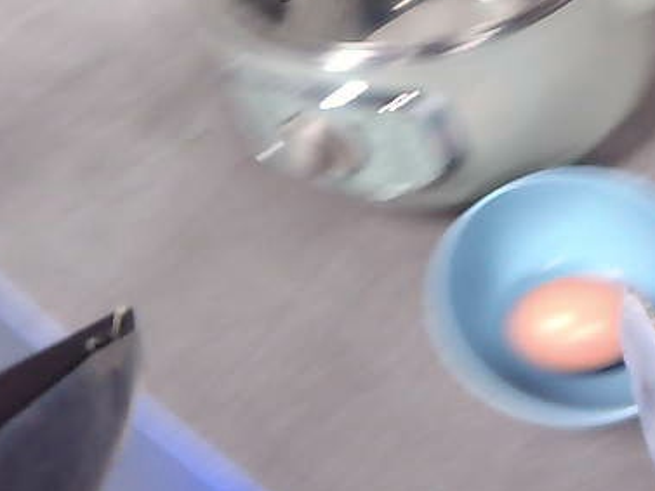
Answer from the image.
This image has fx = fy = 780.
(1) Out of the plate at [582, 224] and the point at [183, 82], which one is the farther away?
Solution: point at [183, 82]
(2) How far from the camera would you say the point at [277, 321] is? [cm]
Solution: 43
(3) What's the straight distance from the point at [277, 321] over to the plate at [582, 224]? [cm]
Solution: 17
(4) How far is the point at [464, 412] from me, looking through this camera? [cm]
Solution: 38
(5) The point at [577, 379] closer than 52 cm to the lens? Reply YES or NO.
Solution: YES
